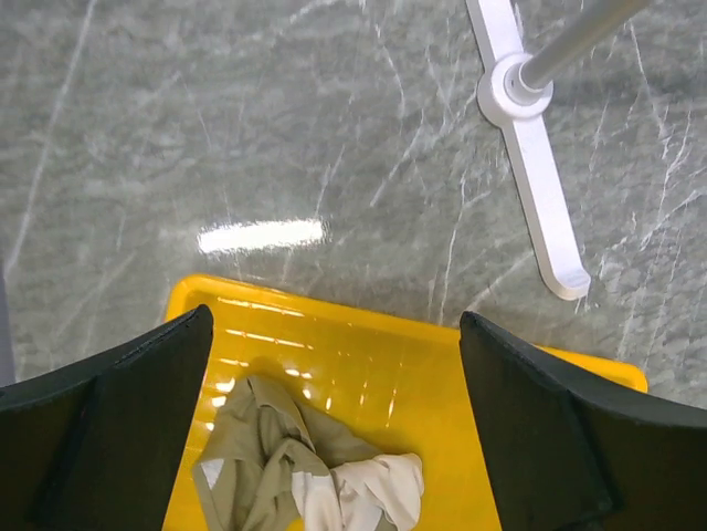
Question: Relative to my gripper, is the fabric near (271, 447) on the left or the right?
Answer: left

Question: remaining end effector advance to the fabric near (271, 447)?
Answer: 1 in

